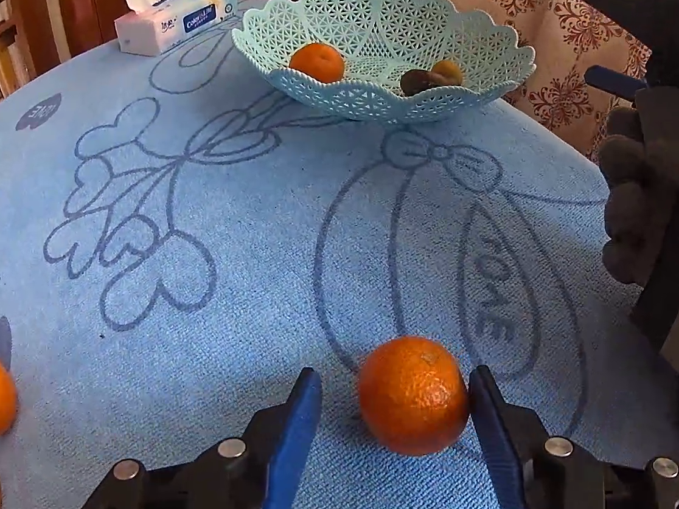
1. Where should a robot be, right or left of the tissue box at (x=173, y=3), to push it away from the side edge of the picture it's nearest?
left
2. A vertical line starts at the photo's centre and slides sideways. To cross the tissue box at (x=173, y=3) before reaching a side edge, which way should it slide, right or left?
left
